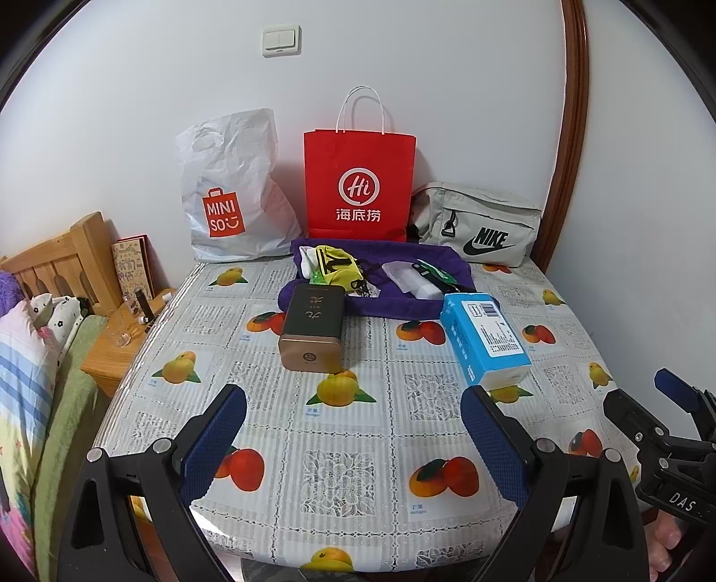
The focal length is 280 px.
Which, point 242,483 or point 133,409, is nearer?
point 242,483

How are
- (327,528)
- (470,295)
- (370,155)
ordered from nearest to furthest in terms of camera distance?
(327,528) → (470,295) → (370,155)

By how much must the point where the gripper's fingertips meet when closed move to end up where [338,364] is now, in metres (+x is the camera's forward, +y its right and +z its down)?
(0.232, -0.021, 0.037)

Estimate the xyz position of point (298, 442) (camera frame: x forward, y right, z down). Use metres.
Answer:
(0.293, -0.064, 0.154)

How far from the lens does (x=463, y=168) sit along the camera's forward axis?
24.39 inches

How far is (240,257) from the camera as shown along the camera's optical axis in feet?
1.851

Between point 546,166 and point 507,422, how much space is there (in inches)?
34.59

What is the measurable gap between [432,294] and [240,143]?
448mm

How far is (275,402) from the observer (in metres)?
0.330

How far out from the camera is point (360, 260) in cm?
59.0

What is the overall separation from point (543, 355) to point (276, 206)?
595 mm

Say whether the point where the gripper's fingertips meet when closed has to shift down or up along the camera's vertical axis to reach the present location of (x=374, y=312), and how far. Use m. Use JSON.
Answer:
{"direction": "up", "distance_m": 0.032}

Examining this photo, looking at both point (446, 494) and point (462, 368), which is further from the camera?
point (462, 368)

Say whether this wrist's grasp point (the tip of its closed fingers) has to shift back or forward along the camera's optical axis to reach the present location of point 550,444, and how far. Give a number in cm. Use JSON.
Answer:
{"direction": "back", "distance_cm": 6.7}

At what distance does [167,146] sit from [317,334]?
69.0cm

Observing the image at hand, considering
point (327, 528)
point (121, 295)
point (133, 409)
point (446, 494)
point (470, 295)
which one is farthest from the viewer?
point (121, 295)

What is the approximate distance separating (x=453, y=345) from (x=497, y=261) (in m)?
0.347

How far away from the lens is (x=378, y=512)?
9.13 inches

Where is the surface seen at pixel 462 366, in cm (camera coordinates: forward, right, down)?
(37.9, 16.0, 8.2)

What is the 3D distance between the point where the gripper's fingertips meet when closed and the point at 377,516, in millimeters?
206

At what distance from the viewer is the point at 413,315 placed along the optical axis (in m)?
0.459

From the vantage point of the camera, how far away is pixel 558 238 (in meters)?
0.679

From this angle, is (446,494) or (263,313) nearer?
(446,494)

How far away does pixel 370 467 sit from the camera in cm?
27.5

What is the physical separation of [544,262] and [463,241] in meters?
0.412

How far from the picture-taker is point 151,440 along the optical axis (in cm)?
25.7

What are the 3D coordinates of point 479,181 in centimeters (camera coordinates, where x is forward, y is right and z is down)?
(64.1, 34.8, -35.7)
